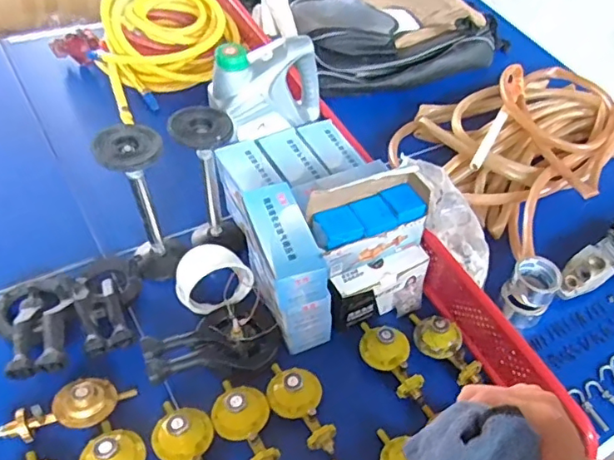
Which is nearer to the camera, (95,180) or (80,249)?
(80,249)

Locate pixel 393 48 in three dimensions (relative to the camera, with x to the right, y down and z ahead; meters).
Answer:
(0.243, -0.490, 1.539)

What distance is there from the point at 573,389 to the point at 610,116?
824 mm

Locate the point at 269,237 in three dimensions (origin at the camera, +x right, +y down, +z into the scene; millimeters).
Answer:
(-51, 13, 820)

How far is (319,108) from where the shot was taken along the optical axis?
116.0cm

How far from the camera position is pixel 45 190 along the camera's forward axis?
1202mm

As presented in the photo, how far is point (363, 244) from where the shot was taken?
0.882 m

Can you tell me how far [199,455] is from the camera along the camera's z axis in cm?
78.9

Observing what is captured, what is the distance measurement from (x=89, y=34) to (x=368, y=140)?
74.6 centimetres

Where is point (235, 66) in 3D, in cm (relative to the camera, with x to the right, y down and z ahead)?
(-11.8, -28.3, 103.7)

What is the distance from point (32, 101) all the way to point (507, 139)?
3.606 feet

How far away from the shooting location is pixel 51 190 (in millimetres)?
1201

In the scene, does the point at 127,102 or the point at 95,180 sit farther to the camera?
the point at 127,102

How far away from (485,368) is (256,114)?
625 mm

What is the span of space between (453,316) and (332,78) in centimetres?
79.7

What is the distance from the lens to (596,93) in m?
1.413

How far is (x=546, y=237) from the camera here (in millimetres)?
1153

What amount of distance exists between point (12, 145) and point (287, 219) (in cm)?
73.7

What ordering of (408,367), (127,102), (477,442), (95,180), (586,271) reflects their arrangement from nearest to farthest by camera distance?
(477,442)
(408,367)
(586,271)
(95,180)
(127,102)

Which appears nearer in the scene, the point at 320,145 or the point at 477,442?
the point at 477,442

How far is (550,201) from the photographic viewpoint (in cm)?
118.1

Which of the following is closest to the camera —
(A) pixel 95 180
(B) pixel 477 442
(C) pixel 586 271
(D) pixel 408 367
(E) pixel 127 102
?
(B) pixel 477 442

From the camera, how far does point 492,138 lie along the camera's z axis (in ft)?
4.009
